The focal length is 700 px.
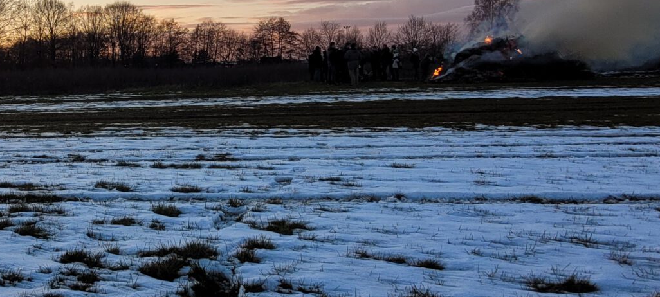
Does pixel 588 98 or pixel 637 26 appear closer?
pixel 588 98

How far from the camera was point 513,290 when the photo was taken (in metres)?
4.47

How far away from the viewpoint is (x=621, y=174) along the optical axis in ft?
27.6

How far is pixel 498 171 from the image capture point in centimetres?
866

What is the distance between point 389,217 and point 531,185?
2129mm

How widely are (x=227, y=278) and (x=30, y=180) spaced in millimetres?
4386

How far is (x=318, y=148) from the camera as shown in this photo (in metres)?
10.6

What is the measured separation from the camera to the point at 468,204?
6885 mm

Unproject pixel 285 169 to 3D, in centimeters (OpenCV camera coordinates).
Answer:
(-60, 26, 877)

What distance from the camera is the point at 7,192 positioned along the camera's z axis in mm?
6982

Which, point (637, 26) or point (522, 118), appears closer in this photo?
point (522, 118)

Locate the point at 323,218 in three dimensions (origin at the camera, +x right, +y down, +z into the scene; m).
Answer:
(-0.09, 0.60, 6.23)

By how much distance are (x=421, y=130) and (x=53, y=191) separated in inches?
293

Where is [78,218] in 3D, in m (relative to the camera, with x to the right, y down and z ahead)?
(-2.24, 0.64, 5.93)

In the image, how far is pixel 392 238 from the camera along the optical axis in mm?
5589

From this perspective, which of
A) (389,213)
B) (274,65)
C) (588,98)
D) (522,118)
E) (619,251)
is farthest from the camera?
(274,65)

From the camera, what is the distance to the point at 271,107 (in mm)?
19506

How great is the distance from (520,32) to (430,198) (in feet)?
95.2

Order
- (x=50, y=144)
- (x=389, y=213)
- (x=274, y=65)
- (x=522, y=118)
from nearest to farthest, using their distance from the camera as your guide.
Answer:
(x=389, y=213) < (x=50, y=144) < (x=522, y=118) < (x=274, y=65)

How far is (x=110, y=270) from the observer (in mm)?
4499

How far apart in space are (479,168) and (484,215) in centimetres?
250

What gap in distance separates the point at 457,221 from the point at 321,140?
564cm

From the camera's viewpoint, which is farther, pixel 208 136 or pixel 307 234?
pixel 208 136
